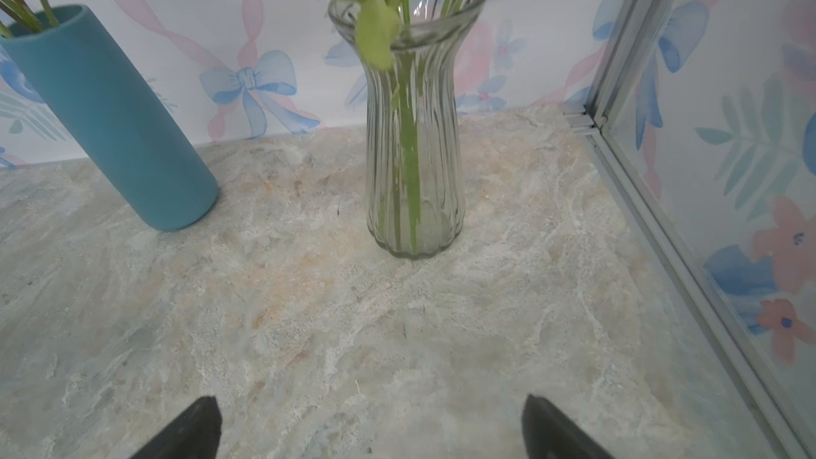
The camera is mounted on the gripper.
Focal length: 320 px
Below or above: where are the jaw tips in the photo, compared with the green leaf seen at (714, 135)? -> Below.
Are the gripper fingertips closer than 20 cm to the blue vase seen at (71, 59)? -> No.
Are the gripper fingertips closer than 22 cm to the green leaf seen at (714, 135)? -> No.
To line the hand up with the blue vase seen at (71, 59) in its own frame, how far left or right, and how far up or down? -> Left by 24.7 cm, up by 8.6 cm.
